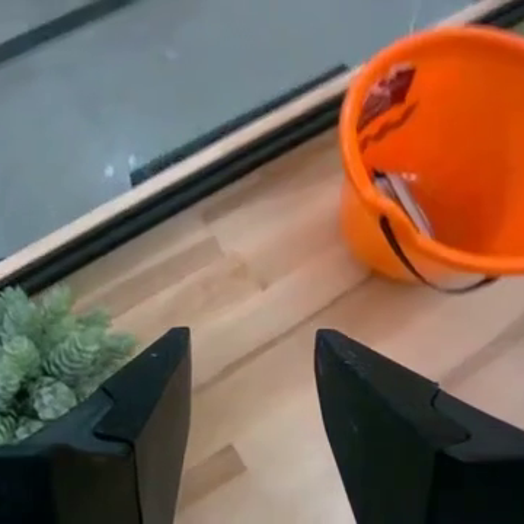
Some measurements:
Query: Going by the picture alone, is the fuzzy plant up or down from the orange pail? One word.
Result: Down.
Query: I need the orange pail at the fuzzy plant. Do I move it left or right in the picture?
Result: Left.
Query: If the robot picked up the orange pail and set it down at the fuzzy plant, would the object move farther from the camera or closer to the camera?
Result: Closer.
